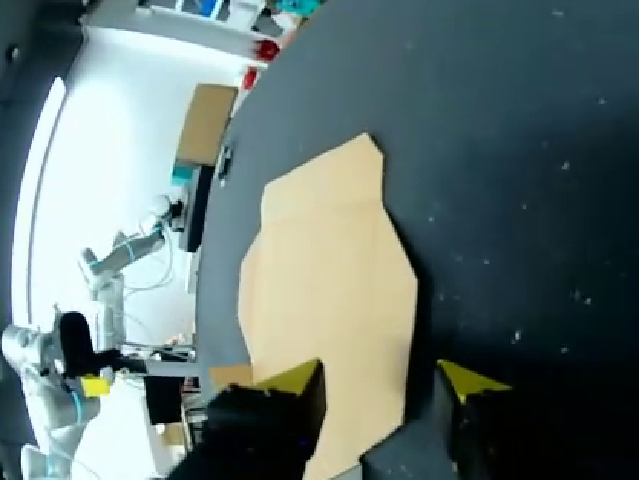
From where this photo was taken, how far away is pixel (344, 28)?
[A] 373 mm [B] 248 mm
[B]
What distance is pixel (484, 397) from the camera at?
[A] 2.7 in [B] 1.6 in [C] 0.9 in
[A]
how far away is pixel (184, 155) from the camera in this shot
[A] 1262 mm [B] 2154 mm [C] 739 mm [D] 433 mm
[A]
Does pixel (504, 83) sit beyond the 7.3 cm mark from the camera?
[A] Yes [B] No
[A]
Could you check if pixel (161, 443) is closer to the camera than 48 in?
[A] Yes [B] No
[B]
